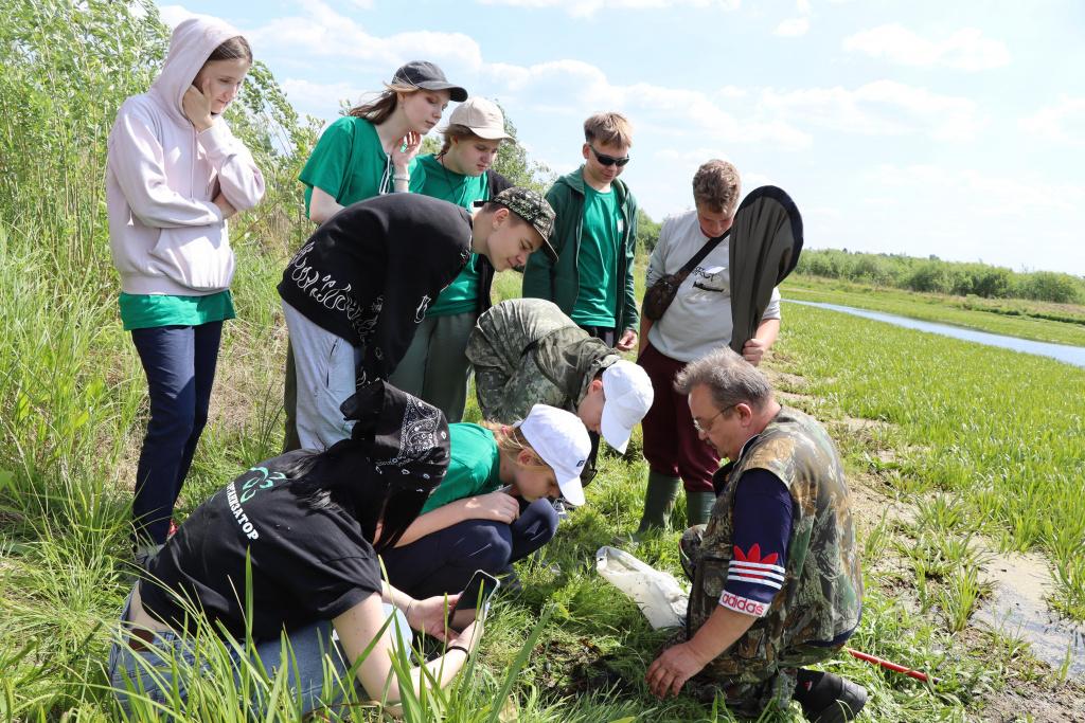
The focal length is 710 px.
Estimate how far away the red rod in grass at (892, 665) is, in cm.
267.2
